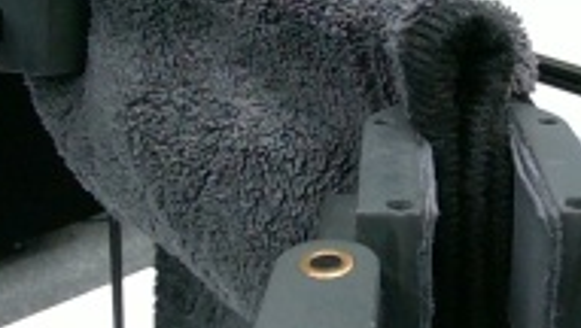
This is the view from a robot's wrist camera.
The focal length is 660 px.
### please estimate depth for the spot at pixel (13, 171)
A: 855mm
B: 479mm
C: 1526mm
D: 2724mm
C

### Depth-wise, which is further back, the spot at pixel (83, 162) or the spot at pixel (384, 168)?
A: the spot at pixel (384, 168)
B: the spot at pixel (83, 162)
B

### Compute the norm of the vector from the spot at pixel (62, 247) to the spot at pixel (13, 171).
A: 285mm
B: 411mm
A

